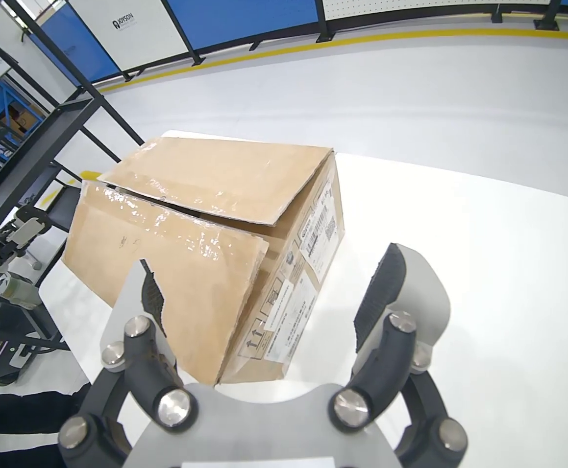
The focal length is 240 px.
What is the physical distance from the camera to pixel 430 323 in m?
0.08

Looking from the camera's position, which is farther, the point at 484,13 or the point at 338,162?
the point at 484,13

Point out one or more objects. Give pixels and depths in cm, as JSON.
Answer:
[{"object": "box", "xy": [188, 262], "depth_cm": 20.9}]

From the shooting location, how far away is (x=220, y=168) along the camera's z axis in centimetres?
26.7

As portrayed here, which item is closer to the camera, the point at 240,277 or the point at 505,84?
the point at 240,277

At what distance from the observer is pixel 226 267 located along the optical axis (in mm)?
189

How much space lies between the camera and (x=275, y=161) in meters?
0.24

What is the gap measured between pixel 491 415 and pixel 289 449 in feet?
1.00

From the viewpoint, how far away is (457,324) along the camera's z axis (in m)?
0.27

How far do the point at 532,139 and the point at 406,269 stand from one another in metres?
1.45

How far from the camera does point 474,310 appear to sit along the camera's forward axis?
272 mm

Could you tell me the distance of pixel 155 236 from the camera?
9.25 inches

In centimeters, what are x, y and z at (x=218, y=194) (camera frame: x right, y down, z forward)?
(-6.6, -3.8, 23.5)

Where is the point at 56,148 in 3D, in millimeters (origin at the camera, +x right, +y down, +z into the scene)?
(-638, -239, 614)

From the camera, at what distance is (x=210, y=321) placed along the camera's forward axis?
0.614 ft

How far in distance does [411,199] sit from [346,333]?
0.22m

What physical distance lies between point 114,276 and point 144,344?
0.22 meters

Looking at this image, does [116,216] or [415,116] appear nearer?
[116,216]
